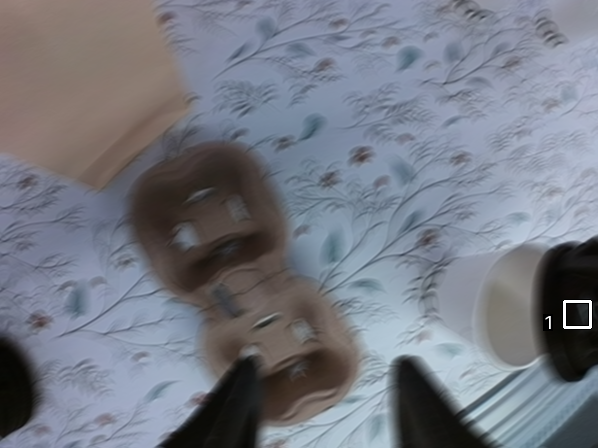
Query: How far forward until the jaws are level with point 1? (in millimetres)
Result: 43 millimeters or so.
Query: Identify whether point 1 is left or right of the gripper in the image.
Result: My answer: right.
